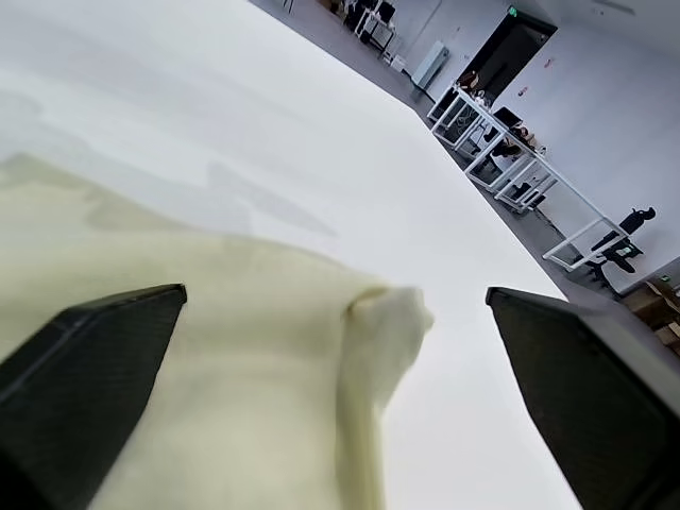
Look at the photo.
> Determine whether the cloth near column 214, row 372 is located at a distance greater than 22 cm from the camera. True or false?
False.
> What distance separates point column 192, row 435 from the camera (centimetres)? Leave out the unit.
9.4
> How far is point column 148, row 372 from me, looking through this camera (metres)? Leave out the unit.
0.080
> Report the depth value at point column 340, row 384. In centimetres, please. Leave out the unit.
13.6
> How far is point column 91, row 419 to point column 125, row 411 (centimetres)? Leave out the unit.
1.2
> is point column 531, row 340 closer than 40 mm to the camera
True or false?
False.
